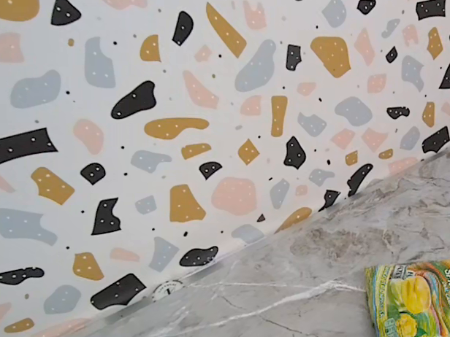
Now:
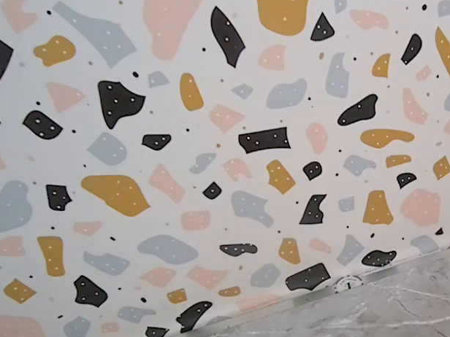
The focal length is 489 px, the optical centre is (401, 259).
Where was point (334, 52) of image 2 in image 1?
[87, 37]
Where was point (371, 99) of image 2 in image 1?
[147, 87]
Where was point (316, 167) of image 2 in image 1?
[97, 169]
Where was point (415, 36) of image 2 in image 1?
[182, 13]
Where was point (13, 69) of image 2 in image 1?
out of view
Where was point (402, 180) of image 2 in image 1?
[205, 170]
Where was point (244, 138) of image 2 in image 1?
out of view
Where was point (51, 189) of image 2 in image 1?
out of view
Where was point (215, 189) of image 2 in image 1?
out of view
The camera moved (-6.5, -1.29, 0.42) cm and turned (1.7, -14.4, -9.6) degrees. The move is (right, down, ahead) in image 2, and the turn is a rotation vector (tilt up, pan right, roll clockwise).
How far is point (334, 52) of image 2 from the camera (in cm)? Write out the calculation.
Same point in image 1: (87, 37)
Lens distortion: small, but non-square pixels can throw off triangulation
Depth by eye ~ 50.8 cm
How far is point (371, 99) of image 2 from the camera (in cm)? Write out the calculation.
Same point in image 1: (147, 87)
Lens distortion: small, but non-square pixels can throw off triangulation
Depth by eye ~ 55.1 cm
